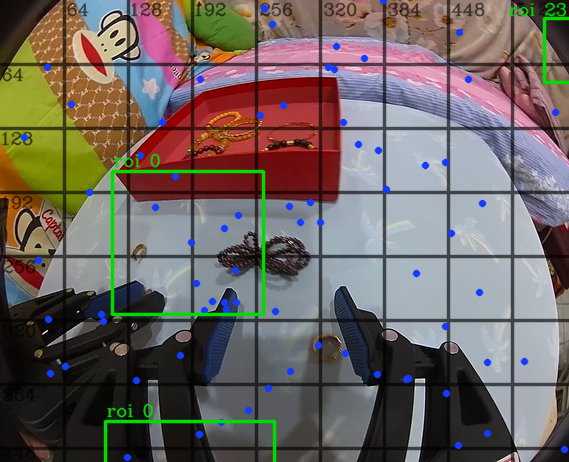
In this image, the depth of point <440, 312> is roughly twelve centimetres.
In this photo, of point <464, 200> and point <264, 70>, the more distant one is point <264, 70>.
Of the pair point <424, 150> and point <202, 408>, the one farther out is point <424, 150>.
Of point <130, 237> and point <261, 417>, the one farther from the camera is point <130, 237>.
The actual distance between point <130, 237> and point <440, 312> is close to twenty-nine centimetres.
